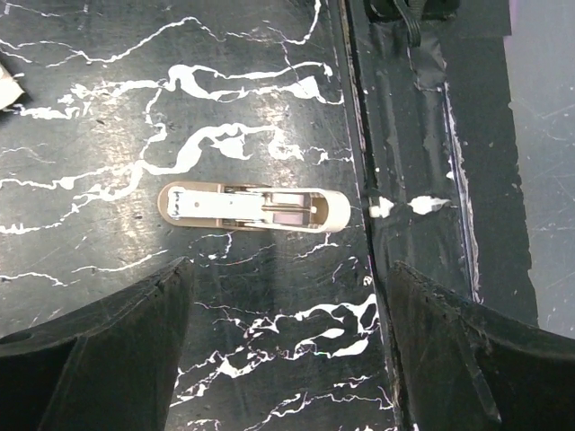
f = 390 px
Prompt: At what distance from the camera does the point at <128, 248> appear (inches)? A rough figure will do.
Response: 9 inches

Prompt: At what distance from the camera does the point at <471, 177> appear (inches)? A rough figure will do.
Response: 11 inches

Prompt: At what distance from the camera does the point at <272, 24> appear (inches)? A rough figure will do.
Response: 10 inches

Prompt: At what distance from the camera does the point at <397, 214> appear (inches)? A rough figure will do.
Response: 11 inches

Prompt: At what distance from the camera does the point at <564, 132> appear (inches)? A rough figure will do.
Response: 12 inches

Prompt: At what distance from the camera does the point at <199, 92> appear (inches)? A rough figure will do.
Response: 9 inches

